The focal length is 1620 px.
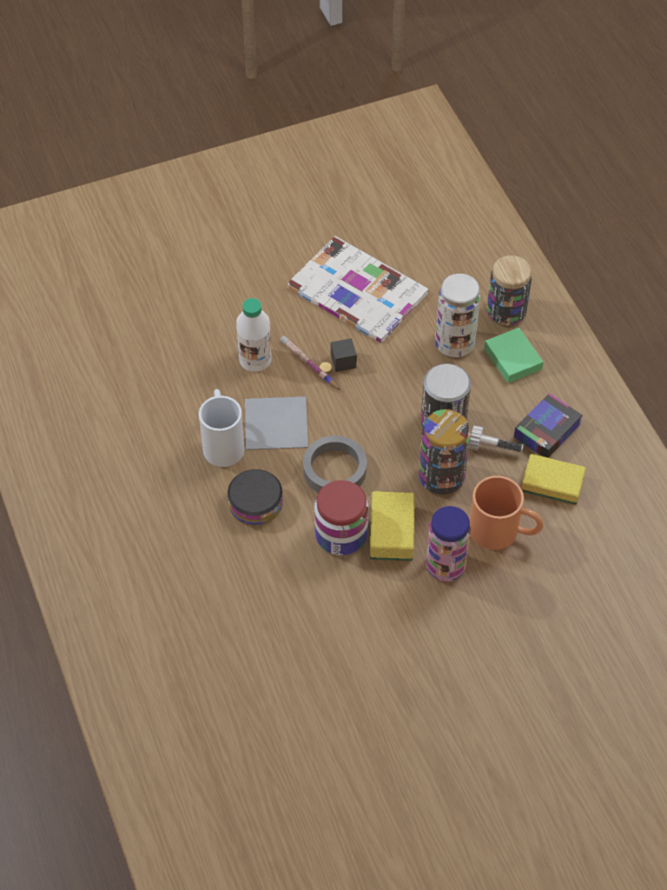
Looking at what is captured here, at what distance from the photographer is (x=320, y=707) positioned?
7.624ft

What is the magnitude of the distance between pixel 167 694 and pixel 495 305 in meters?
0.85

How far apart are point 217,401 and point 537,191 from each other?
1707 mm

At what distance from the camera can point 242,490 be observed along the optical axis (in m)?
2.49

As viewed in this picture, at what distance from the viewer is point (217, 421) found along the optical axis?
2.56 meters

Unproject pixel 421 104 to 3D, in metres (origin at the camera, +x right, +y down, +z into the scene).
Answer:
(0.164, -0.634, 3.021)

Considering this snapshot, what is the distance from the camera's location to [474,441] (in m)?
2.55

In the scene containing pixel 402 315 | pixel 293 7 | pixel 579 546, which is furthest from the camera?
pixel 293 7

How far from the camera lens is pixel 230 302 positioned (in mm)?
2749

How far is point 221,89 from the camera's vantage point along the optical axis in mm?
4188

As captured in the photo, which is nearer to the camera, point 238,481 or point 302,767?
point 302,767

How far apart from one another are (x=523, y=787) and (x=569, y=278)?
181.8cm

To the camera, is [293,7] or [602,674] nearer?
[602,674]

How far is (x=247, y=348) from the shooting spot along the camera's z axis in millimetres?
2620

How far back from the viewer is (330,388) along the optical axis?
2646 millimetres

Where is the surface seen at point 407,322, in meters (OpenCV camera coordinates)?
(0.125, -0.207, 2.726)

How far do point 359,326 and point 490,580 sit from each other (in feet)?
1.70
